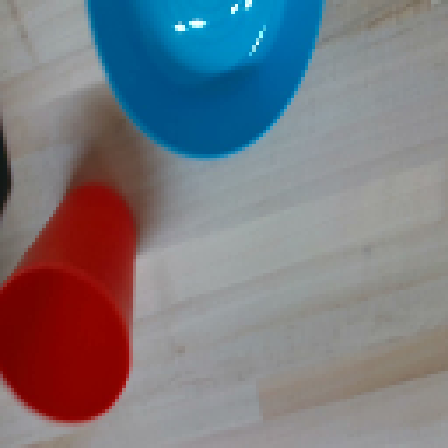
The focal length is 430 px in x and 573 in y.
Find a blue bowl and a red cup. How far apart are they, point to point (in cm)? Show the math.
Blue bowl: pixel (218, 103), depth: about 24.9 cm
Red cup: pixel (64, 309), depth: about 27.0 cm
Gap across the image: about 13.3 cm
Depth gap = 27.0 - 24.9 = 2.1 cm
Distance = sqrt(gap across the image^2 + depth gap^2) = sqrt(13.3^2 + 2.1^2) = 13.5 cm
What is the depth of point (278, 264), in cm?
30.1
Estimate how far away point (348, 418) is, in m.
0.348
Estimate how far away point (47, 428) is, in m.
0.344
